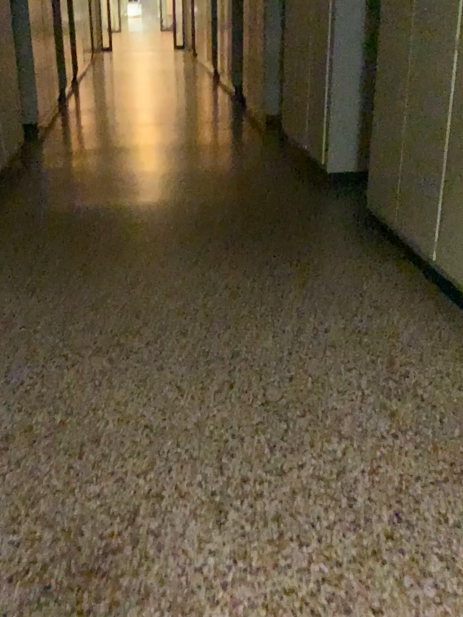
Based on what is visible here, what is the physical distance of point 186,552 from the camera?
6.93 ft

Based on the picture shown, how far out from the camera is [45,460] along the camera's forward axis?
8.37 ft

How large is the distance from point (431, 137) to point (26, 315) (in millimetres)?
2115

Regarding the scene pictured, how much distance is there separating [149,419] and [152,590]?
0.90 meters

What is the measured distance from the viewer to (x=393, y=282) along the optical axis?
4115mm

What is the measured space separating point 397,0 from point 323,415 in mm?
2551

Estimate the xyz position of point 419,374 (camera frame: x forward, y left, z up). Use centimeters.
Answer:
(311, -73, -26)

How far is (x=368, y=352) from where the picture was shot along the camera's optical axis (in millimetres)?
3300

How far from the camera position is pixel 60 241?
15.9 feet

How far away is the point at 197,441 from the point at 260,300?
133cm

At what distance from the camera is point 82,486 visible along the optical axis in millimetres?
2413

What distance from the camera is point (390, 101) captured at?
445 cm

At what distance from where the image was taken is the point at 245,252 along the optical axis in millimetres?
4606

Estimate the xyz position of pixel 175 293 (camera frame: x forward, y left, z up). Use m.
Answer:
(3.99, 0.29, 0.08)

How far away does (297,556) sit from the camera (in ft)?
6.89

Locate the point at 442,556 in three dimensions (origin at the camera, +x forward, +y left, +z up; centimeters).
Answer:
(210, -55, -65)
